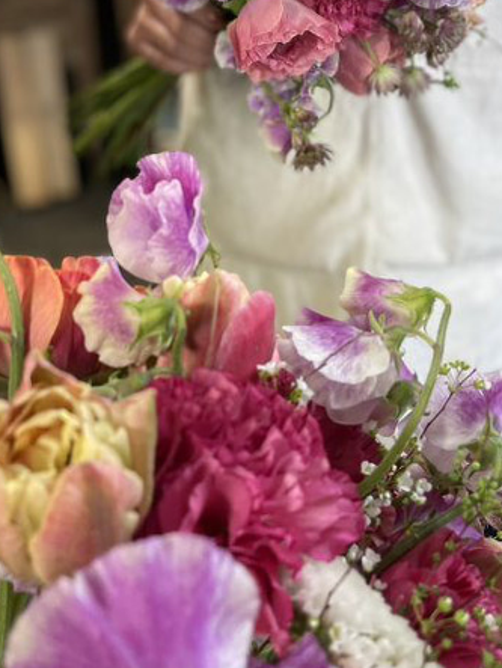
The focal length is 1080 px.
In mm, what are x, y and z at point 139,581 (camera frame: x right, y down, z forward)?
(-26, 58, 260)

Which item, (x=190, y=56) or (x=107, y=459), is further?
(x=190, y=56)

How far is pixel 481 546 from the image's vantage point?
0.38 m

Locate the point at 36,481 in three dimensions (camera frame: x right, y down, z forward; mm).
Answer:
(-55, 38, 281)

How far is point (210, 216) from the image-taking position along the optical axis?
90 centimetres

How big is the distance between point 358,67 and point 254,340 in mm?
270

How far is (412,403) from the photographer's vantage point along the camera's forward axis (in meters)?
0.38

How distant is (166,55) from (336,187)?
6.6 inches

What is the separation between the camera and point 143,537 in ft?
1.00

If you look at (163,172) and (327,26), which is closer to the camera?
(163,172)

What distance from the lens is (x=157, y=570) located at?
260mm

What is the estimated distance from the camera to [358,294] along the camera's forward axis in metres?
0.38

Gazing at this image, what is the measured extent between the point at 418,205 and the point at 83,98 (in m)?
0.41

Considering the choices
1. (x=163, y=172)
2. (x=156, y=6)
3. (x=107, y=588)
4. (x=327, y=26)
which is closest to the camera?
(x=107, y=588)

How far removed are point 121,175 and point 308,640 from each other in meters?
1.75

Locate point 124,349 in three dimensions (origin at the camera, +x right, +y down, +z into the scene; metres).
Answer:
(-0.04, 0.00, 0.34)

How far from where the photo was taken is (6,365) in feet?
1.19

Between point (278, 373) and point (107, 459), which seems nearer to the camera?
point (107, 459)

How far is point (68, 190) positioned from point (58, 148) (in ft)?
0.31

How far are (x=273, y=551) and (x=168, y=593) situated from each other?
0.04 m

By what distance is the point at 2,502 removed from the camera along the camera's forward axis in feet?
0.92

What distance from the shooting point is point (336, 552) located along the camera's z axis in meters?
0.32

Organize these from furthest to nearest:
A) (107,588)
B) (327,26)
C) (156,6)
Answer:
(156,6)
(327,26)
(107,588)
